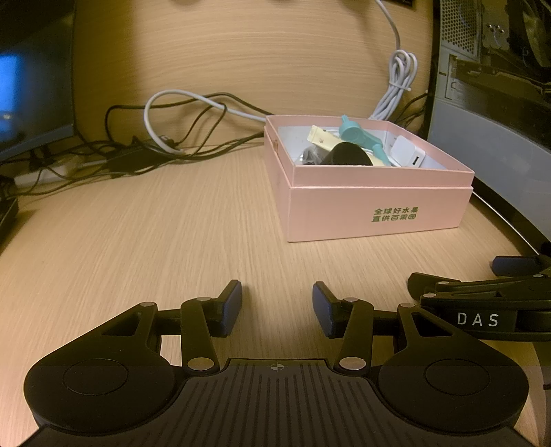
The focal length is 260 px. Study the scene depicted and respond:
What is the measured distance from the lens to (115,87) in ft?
1.099

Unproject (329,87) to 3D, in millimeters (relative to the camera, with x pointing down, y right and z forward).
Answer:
(-239, 92, 389)

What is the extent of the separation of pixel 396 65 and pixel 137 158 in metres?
0.446

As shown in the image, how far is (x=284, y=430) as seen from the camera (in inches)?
1.56

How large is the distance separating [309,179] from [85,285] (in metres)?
0.200

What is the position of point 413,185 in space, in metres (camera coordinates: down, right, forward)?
(-0.035, 0.119, 0.198)

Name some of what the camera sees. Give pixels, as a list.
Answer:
- computer case [488, 69]

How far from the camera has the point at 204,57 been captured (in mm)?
338

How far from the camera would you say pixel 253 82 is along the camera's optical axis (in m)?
0.374

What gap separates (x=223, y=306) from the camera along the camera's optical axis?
10.1 centimetres

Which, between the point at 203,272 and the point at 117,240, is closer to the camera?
the point at 203,272

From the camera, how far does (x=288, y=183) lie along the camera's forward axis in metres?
0.192

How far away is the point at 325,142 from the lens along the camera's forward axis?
0.849ft

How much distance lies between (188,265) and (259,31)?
1.214 ft

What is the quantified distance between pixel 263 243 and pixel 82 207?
0.247 meters

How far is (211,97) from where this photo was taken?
37.7 cm

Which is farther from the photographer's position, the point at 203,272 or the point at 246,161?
the point at 246,161

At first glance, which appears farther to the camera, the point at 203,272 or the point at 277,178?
the point at 277,178
